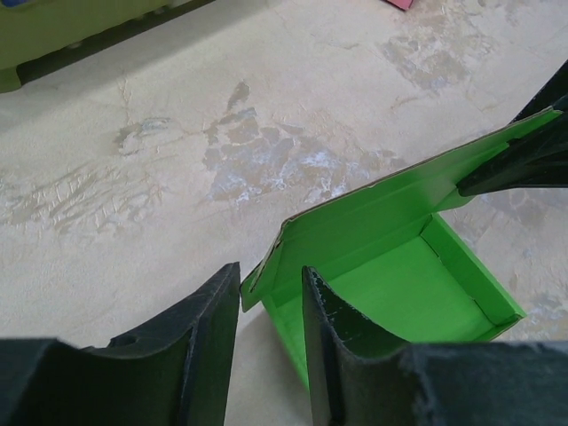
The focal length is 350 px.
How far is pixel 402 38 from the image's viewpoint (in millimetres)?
360

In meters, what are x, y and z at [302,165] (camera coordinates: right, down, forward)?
(0.010, -0.040, 0.273)

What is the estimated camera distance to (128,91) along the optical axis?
27.5 centimetres

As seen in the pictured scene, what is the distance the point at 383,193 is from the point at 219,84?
0.686ft

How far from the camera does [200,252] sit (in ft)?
0.758

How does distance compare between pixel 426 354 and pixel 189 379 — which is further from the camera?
pixel 189 379

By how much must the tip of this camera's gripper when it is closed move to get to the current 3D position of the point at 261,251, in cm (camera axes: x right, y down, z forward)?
(-1.1, 0.0, 9.0)

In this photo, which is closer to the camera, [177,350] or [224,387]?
[177,350]

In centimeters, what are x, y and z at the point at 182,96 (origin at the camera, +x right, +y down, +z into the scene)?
(-8.8, -9.8, 28.2)

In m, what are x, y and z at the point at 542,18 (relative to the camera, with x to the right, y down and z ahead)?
(0.310, -0.242, 0.420)

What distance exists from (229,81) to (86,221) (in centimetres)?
16.1

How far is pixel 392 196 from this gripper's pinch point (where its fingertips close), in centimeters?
6.2

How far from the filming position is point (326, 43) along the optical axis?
33.8 cm

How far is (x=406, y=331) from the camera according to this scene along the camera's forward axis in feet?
0.702

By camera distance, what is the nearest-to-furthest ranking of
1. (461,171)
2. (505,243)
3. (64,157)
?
(461,171)
(64,157)
(505,243)

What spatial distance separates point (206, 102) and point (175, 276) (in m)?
0.146

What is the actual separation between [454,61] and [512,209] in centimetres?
17.0

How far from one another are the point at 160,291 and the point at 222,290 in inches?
4.93

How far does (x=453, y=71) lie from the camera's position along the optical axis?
13.83 inches

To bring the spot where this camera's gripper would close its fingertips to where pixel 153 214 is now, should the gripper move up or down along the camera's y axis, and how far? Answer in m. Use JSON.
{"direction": "up", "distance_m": 0.025}

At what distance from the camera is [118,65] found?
11.21 inches

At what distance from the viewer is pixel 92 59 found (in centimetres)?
28.3

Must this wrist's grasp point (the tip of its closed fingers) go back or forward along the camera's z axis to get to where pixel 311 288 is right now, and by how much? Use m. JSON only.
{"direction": "back", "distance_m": 0.036}

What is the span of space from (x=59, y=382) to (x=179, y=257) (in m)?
0.200

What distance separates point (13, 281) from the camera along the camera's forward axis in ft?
0.672

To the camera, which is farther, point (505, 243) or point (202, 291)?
point (505, 243)

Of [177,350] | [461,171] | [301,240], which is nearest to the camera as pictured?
[177,350]
